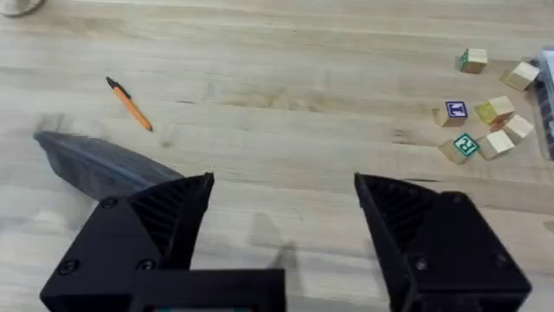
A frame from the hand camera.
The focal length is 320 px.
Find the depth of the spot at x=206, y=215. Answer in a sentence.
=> The camera is separated from the spot at x=206, y=215 by 18.5 in.
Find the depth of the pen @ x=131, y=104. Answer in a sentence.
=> The camera is separated from the pen @ x=131, y=104 by 21.6 in.
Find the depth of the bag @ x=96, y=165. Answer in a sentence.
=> The camera is separated from the bag @ x=96, y=165 by 16.6 in.
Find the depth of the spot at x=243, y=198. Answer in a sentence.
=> The camera is separated from the spot at x=243, y=198 by 18.8 in.
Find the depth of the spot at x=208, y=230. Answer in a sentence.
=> The camera is separated from the spot at x=208, y=230 by 18.1 in.
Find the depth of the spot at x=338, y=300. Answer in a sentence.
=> The camera is separated from the spot at x=338, y=300 by 16.3 in.
